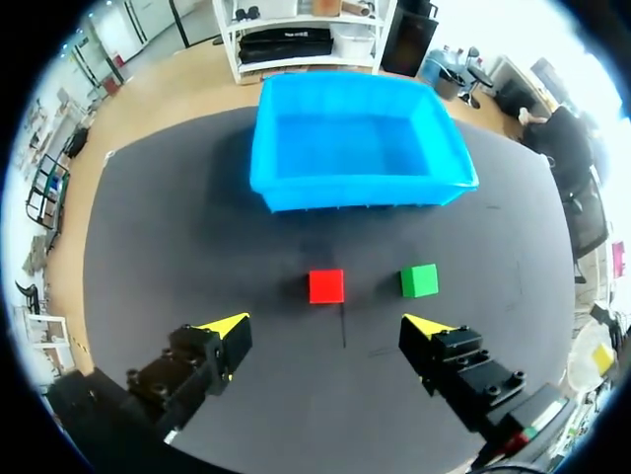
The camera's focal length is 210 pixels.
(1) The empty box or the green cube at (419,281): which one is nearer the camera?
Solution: the green cube
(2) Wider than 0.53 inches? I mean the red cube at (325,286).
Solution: yes
